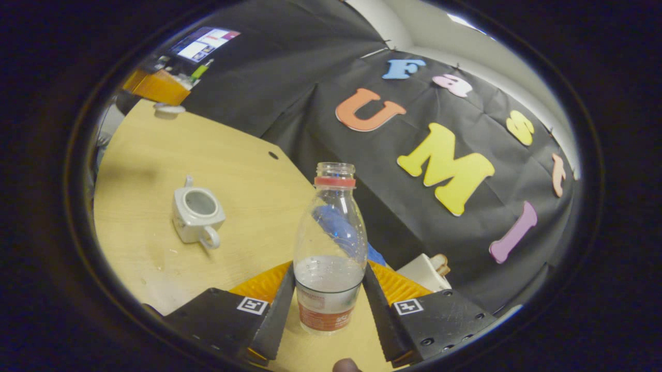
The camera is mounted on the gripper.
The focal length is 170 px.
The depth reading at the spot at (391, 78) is 64 cm.
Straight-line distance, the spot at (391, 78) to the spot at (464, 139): 53 cm.
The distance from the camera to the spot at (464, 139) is 56 cm.
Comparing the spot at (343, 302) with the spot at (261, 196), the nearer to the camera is the spot at (343, 302).
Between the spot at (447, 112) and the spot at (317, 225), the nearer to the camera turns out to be the spot at (317, 225).
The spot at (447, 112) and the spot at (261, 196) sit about 97 cm from each other.
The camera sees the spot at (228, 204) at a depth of 28 cm.
